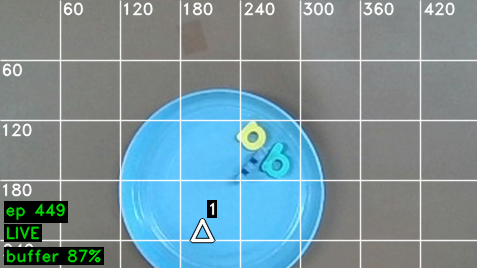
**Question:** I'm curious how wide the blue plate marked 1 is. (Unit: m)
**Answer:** 0.199

